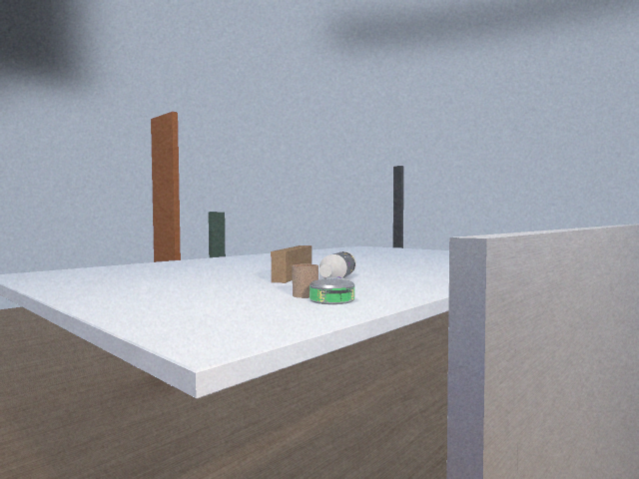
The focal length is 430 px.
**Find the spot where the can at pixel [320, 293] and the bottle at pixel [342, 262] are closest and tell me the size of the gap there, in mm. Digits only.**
146

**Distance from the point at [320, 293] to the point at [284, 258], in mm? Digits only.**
274

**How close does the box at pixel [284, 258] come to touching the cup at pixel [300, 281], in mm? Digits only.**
148

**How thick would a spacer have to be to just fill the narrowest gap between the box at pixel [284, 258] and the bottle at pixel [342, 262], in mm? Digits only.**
69

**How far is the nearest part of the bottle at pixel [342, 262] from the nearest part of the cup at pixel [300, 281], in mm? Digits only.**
121

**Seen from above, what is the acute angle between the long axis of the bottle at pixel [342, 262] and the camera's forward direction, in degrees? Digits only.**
18

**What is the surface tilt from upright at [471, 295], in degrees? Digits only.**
0

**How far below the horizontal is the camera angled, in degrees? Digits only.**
3

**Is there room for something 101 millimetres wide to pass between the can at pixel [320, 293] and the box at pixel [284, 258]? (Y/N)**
Y.

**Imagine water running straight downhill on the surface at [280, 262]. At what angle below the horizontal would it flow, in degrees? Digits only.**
90

